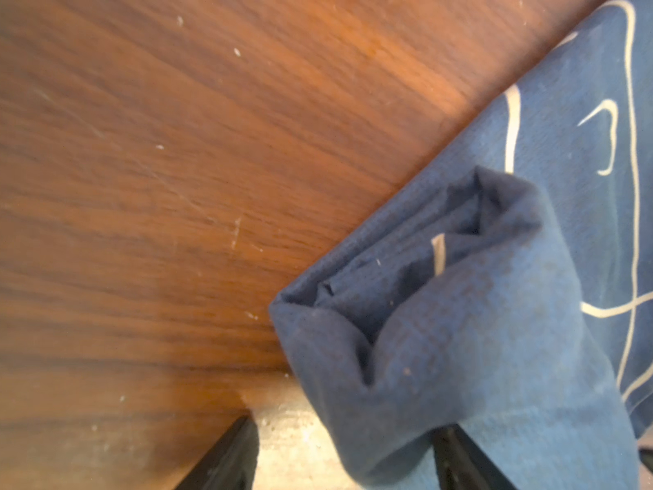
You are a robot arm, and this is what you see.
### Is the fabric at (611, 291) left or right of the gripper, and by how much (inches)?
Right by 6.2 in.

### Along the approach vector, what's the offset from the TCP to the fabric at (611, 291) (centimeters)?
About 7.1 cm.

